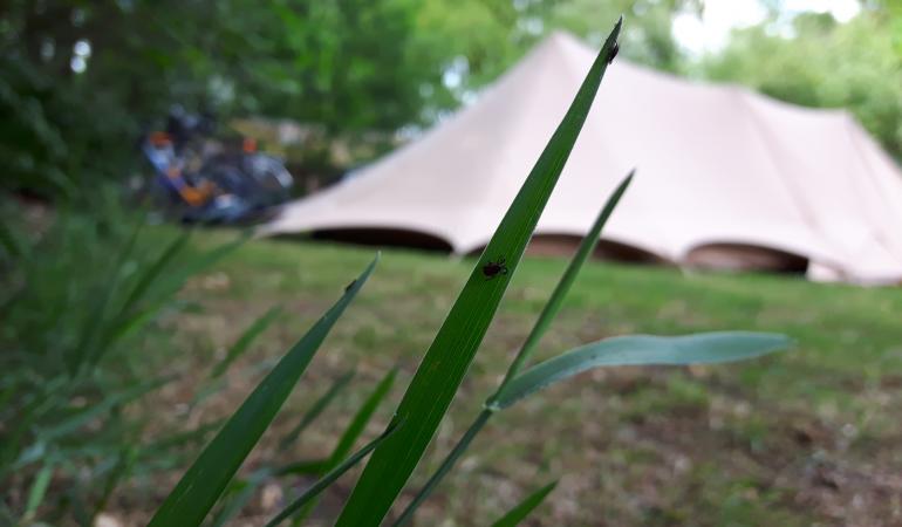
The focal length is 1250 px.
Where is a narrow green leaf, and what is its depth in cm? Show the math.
Location: (641, 357)
Edge pixels: (496, 397), (788, 339)
Span in pixels = √((788 - 496)² + (397 - 339)²) = 298 px
Actual span ≈ 7.0 cm
Distance = focal length × actual span / span in pixels = 1250 × 7.0 / 298 = 29.4 cm
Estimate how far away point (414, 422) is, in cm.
28.2
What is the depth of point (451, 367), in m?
0.28
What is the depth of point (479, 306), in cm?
28.2
